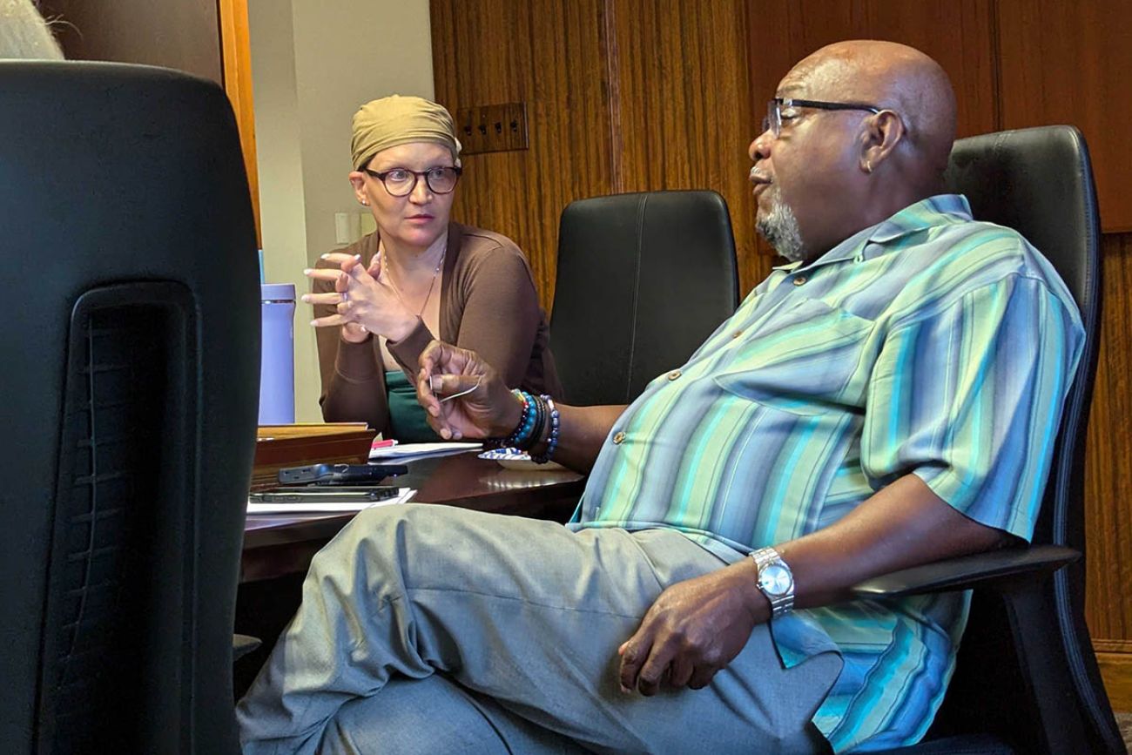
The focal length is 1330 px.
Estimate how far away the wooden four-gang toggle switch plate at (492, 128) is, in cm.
418.0
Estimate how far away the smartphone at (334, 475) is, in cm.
167.8
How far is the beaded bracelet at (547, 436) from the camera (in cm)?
188.3
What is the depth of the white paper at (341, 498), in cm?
148.5
